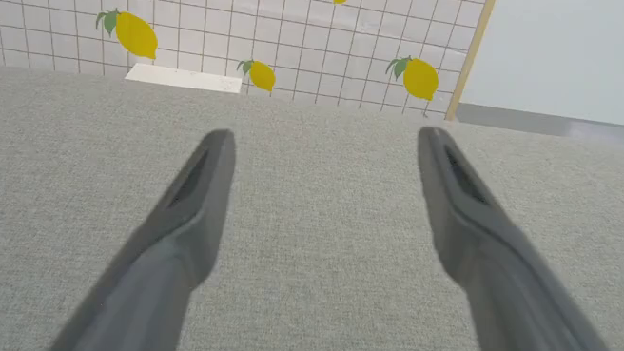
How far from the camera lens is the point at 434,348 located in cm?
24.9

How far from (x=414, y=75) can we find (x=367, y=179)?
671mm

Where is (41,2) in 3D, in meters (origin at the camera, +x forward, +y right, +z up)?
(0.846, -0.525, 0.334)

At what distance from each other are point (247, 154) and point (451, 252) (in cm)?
28.2

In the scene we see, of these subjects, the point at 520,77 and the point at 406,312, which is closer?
the point at 406,312

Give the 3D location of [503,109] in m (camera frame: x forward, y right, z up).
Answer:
(1.227, 0.513, 0.178)

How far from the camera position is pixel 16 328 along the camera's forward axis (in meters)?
0.219

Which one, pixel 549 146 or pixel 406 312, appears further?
pixel 549 146

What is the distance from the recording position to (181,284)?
0.080 meters

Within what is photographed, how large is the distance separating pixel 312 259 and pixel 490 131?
0.292 meters

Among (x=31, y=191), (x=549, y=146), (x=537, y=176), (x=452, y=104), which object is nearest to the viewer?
(x=31, y=191)

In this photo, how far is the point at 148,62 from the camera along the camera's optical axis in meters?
0.931

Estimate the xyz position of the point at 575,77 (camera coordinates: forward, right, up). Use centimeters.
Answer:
(116.8, 68.2, 25.3)

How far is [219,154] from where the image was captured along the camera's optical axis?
9.8 centimetres

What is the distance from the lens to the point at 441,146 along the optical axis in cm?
10.0

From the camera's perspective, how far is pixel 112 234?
0.270 meters

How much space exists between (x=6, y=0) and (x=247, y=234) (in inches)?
34.09

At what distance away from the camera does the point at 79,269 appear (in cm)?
24.9

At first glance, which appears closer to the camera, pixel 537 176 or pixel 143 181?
pixel 143 181

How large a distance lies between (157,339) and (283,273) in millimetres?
201

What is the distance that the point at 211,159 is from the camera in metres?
0.096

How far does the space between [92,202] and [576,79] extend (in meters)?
1.235

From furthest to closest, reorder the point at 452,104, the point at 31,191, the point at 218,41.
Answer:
the point at 452,104 → the point at 218,41 → the point at 31,191
